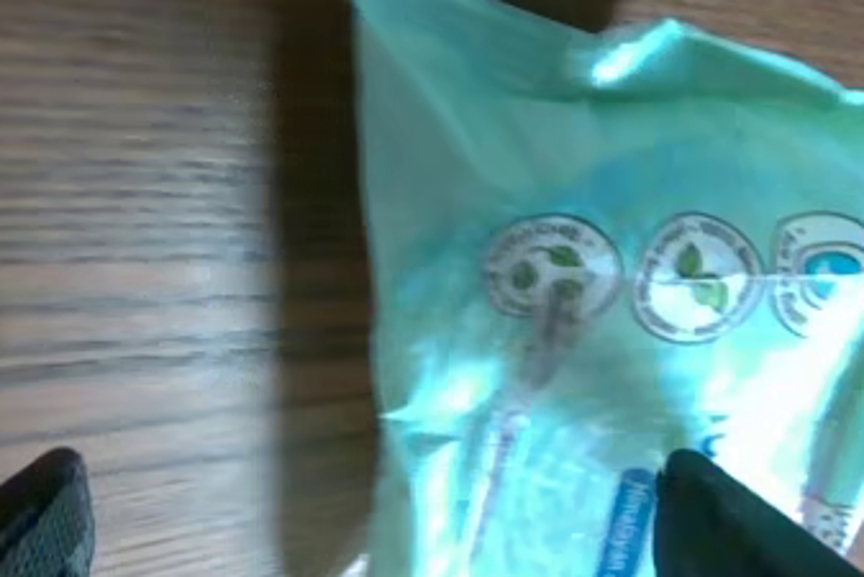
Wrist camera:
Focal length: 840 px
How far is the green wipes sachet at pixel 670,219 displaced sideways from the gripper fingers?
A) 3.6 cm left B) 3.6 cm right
B) 3.6 cm right
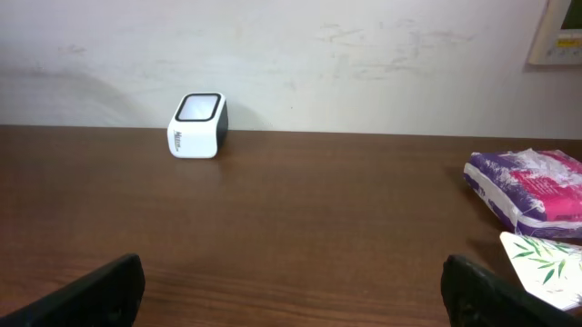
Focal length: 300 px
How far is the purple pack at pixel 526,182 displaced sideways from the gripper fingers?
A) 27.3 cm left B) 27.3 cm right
B) 27.3 cm right
